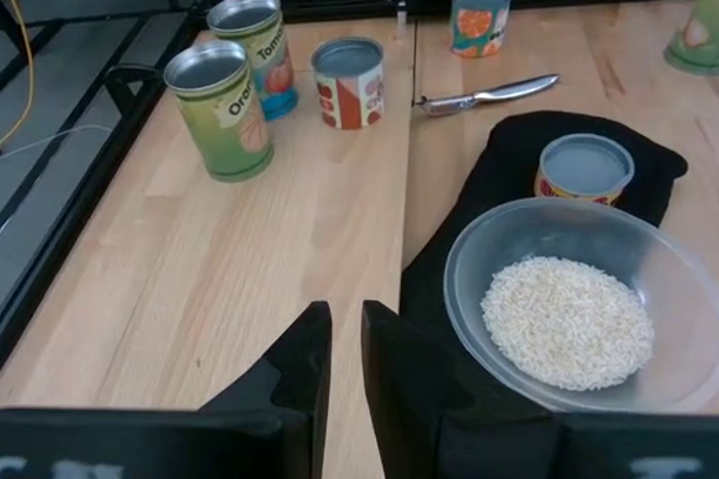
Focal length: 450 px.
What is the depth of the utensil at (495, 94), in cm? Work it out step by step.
True size ≈ 14.7 cm
Endpoints: (422, 108), (554, 84)
Apparent size = √((554 − 422)² + (108 − 84)²) = 134 px
Depth = focal length × true size / apparent size = 450 × 14.7 / 134 = 49.4 cm
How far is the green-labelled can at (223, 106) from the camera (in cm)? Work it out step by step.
True size ≈ 11.7 cm
Endpoints: (194, 45), (255, 173)
Apparent size = √((255 − 194)² + (173 − 45)²) = 142 px
Depth = focal length × true size / apparent size = 450 × 11.7 / 142 = 37.1 cm
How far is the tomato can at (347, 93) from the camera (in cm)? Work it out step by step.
True size ≈ 8.2 cm
Endpoints: (346, 37), (349, 128)
Apparent size = √((349 − 346)² + (128 − 37)²) = 91 px
Depth = focal length × true size / apparent size = 450 × 8.2 / 91 = 40.5 cm
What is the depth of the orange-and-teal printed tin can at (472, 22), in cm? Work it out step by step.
True size ≈ 6.0 cm
Endpoints: (452, 22), (506, 22)
Apparent size = 506 − 452 = 54 px
Depth = focal length × true size / apparent size = 450 × 6.0 / 54 = 50.0 cm
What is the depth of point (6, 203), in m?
1.971
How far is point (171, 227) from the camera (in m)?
0.390
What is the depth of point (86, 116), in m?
2.319
